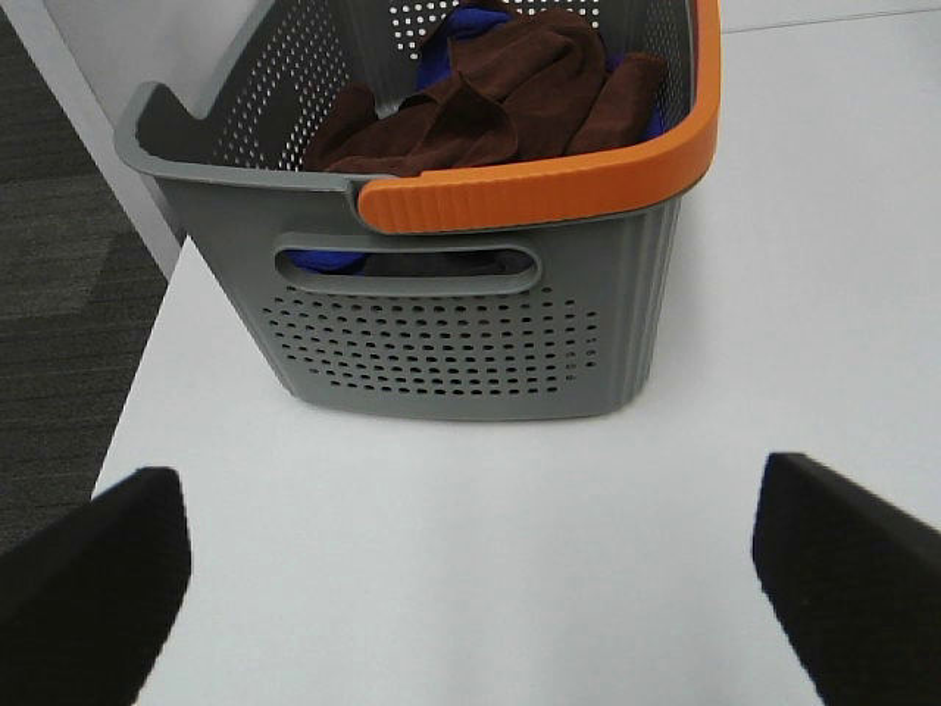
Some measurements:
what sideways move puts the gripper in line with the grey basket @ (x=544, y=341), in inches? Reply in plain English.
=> Measured left/right from the fingertips, the grey basket @ (x=544, y=341) sits 1.6 inches right.
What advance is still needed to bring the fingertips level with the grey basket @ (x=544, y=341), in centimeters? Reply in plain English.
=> The gripper's remaining advance to be level with the grey basket @ (x=544, y=341) is 23.2 centimeters.
